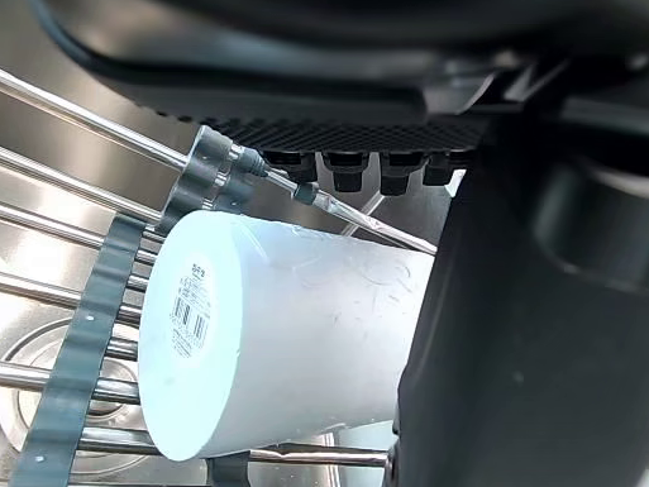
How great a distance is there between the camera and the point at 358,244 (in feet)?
0.428

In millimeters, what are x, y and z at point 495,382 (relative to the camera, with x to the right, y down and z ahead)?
(24, 19, 51)

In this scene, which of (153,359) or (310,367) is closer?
(310,367)

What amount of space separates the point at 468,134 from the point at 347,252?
67mm

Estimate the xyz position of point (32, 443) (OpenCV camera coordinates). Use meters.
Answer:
(-0.087, 0.060, 0.121)

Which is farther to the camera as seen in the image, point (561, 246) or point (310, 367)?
point (310, 367)

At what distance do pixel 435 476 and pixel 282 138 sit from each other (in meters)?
0.065

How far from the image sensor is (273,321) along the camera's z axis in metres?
0.106

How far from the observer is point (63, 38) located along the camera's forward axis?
0.050 meters

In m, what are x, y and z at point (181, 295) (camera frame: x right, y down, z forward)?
(-0.044, 0.016, 0.124)

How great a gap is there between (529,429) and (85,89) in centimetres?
31.1

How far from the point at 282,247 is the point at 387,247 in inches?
1.64

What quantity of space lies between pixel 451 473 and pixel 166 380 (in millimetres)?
99

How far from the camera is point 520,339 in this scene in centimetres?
4.8

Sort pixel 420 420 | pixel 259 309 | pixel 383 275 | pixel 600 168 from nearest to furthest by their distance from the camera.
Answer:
pixel 600 168 → pixel 420 420 → pixel 259 309 → pixel 383 275

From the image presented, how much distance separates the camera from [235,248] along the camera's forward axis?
0.356 ft

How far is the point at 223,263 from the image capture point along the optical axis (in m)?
0.111

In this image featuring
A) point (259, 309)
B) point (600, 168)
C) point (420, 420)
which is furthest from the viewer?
point (259, 309)

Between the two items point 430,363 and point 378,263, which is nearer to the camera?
point 430,363

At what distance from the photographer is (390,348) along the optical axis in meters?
0.119

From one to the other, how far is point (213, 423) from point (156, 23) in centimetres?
9.6

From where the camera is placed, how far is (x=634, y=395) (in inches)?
1.77

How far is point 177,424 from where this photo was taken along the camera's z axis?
0.119m
